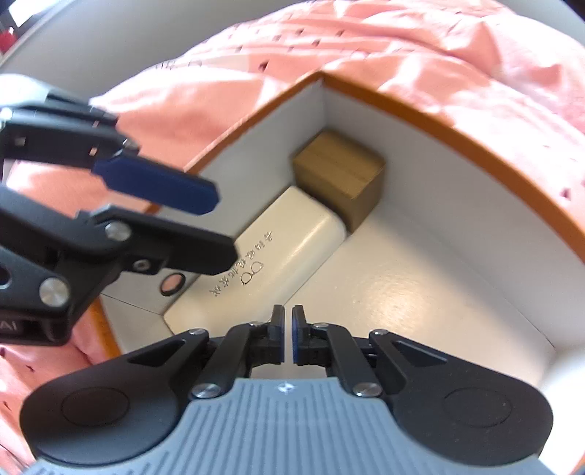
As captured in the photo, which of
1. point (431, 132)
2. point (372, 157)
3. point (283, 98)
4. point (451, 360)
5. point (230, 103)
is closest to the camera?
point (451, 360)

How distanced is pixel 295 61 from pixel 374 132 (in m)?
0.214

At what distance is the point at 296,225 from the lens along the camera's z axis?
0.716ft

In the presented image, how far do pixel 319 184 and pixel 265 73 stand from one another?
214mm

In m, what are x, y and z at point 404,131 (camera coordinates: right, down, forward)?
(0.077, -0.075, 0.156)

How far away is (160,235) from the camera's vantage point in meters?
0.080

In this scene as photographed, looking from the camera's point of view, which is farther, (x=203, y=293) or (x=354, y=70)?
(x=354, y=70)

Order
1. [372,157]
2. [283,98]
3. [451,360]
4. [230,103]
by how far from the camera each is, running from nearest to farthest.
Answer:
[451,360] → [283,98] → [372,157] → [230,103]

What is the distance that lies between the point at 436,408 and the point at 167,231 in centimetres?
8.7

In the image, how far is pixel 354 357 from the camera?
7.1cm

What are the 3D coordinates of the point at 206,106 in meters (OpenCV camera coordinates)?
(-0.080, -0.138, 0.238)

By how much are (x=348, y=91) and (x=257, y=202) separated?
0.365ft

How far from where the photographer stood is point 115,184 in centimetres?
9.8

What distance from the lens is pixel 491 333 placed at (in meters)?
0.173

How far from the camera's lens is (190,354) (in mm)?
72

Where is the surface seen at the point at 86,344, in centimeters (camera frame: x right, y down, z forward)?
(-18.4, 8.9, 19.0)

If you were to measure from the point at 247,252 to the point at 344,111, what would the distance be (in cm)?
13.3

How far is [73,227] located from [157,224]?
2.8cm

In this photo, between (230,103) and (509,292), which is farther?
(230,103)

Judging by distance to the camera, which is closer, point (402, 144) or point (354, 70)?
point (402, 144)

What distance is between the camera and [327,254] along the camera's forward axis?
225mm

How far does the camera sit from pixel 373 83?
26.7 cm

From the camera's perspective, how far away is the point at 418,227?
0.725 ft
